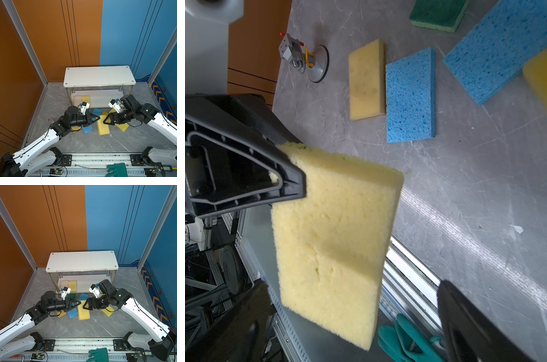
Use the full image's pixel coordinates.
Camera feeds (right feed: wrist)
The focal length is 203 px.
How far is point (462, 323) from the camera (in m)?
0.074
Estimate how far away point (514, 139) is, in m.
0.243
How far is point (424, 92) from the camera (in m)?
0.296
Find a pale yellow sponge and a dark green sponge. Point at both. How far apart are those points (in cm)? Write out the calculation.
Pale yellow sponge: at (336, 235), depth ≈ 10.3 cm
Dark green sponge: at (436, 14), depth ≈ 27.4 cm
Offset across the image ≈ 26.1 cm
Depth offset = 27.4 − 10.3 = 17.1 cm
Total distance = √(offset across the image² + depth offset²) = √(26.1² + 17.1²) = 31.2 cm
